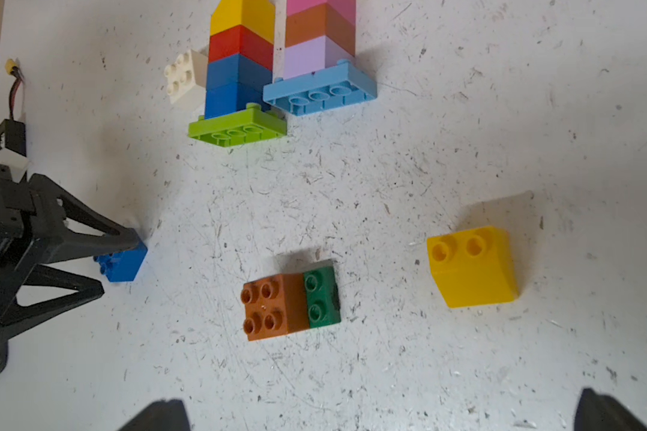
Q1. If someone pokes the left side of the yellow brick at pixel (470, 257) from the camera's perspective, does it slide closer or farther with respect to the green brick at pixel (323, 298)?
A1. farther

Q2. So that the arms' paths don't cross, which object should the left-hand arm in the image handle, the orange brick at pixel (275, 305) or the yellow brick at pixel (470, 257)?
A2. the orange brick

